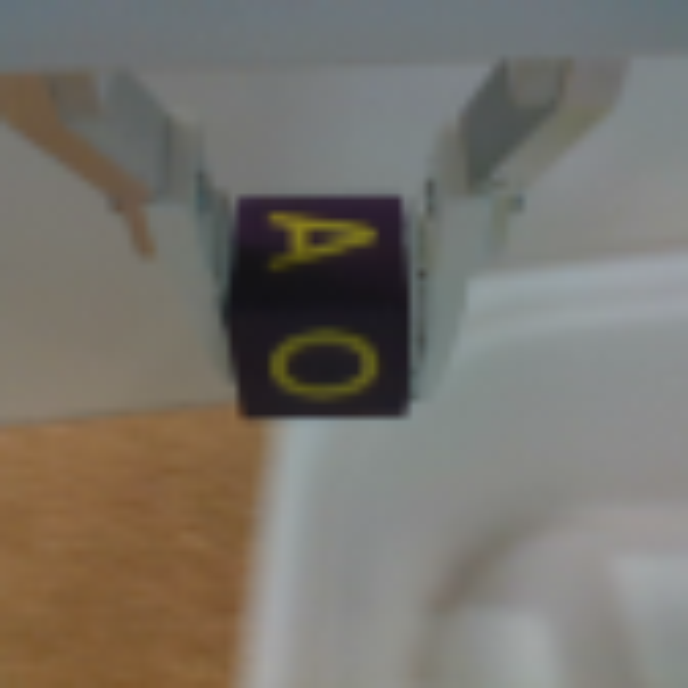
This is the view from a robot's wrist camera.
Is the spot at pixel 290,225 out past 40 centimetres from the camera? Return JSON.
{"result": false}
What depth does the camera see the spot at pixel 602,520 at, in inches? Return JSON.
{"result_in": 13.5}
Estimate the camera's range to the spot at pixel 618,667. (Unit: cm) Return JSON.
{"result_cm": 31.9}
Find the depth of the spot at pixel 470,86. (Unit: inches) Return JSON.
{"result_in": 12.9}
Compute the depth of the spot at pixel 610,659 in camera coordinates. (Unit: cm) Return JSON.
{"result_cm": 32.1}
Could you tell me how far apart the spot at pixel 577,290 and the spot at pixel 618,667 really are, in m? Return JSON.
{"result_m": 0.139}
